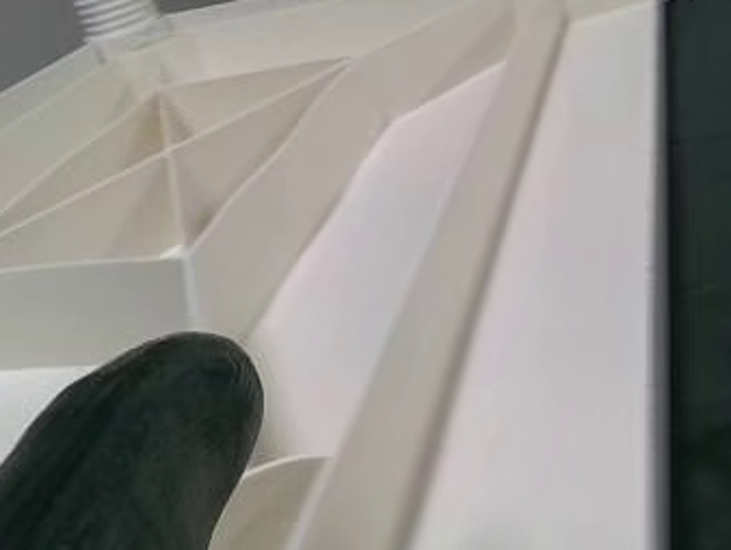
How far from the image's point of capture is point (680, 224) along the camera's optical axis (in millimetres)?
248

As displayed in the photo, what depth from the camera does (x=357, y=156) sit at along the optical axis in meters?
0.359

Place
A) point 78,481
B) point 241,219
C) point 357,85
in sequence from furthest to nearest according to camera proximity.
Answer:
point 357,85 > point 241,219 > point 78,481

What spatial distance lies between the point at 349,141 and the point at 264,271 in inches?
4.11

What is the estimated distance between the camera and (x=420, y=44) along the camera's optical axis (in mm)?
408

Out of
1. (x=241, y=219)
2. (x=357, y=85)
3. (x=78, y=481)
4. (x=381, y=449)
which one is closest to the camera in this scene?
(x=78, y=481)

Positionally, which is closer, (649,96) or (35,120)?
(649,96)

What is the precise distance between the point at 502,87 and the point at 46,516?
29.7 centimetres

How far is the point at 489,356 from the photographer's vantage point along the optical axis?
0.199m

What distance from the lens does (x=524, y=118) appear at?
31.5cm

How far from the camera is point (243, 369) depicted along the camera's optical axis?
98mm

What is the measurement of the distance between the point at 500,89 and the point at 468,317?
0.149 meters

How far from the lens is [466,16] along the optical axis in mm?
410

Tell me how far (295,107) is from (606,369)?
25.2 cm

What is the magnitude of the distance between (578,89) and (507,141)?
5.7 centimetres

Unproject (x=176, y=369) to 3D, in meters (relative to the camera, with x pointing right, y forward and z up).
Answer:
(-0.018, 0.087, -0.009)

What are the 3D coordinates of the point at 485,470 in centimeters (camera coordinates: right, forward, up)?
(2.3, 16.7, -3.8)

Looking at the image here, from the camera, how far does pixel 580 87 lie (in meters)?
0.335

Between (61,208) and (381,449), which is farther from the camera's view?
(61,208)

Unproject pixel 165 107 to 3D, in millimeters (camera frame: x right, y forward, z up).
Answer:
(-107, 479, 90)

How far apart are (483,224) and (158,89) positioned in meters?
0.294

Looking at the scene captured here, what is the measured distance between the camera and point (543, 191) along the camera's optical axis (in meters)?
0.265
